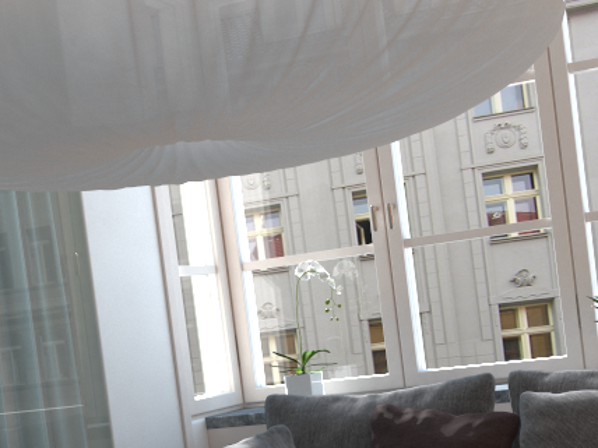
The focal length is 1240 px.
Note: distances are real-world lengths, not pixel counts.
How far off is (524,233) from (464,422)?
5831cm

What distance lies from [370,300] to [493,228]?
6045cm

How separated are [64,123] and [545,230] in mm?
59953

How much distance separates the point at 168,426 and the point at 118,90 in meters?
2.69

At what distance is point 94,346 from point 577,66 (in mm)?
1946

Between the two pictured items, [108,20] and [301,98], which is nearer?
[108,20]

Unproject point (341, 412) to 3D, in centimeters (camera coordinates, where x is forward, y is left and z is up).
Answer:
(407, -14, -63)

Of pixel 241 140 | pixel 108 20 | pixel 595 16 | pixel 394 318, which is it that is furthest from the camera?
pixel 595 16

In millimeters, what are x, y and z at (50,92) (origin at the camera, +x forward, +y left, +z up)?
(1842, 359, 187)

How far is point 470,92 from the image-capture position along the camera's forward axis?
89.0 inches

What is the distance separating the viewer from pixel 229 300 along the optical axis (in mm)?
4936

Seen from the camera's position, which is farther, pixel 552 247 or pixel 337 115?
pixel 552 247

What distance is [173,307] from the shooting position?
452 centimetres

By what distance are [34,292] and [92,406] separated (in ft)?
1.45

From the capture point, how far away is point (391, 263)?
15.3 ft

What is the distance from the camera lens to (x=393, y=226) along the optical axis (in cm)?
462

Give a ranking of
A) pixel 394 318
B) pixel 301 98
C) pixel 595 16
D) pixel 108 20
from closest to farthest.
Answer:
pixel 108 20 → pixel 301 98 → pixel 394 318 → pixel 595 16

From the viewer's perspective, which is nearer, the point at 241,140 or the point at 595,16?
the point at 241,140

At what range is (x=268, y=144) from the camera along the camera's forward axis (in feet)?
7.72

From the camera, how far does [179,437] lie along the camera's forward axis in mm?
4435

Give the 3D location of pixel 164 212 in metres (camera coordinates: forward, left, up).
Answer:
(4.56, 0.49, 0.04)

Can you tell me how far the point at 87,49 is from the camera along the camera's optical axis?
1.75 m

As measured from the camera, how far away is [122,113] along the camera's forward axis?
1.93 meters
